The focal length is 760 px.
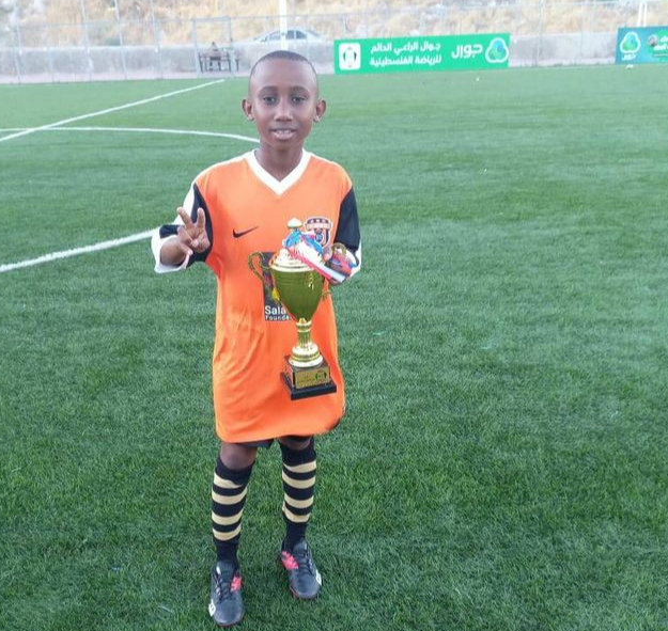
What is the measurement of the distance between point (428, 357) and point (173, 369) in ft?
4.28

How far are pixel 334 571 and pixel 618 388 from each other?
1819 millimetres

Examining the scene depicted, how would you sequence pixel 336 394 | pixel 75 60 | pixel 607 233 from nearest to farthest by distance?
pixel 336 394 < pixel 607 233 < pixel 75 60

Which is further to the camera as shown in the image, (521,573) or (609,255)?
(609,255)

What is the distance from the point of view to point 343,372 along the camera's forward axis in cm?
383

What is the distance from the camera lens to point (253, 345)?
2.11 metres

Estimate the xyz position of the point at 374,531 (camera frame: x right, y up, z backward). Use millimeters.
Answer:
(141, -751, -2673)

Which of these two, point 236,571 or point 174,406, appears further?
point 174,406

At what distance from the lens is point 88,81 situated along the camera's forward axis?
28179mm

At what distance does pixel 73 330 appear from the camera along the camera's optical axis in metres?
4.35

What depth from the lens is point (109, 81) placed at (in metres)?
27.6

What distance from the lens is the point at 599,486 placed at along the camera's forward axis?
2895mm

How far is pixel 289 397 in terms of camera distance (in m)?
2.16

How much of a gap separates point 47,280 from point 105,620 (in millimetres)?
3359

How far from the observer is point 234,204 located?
2.04m

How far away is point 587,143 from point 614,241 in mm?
4936

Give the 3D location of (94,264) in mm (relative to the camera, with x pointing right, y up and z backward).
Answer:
(-1742, 373, -5524)

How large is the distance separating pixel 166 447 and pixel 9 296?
7.55ft

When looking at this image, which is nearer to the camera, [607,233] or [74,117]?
[607,233]

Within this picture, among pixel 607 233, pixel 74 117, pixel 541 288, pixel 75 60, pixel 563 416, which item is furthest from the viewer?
pixel 75 60

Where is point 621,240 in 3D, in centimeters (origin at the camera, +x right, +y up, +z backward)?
(219, 57, -584)

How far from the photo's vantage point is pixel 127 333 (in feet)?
14.1

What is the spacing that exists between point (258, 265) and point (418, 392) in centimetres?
174
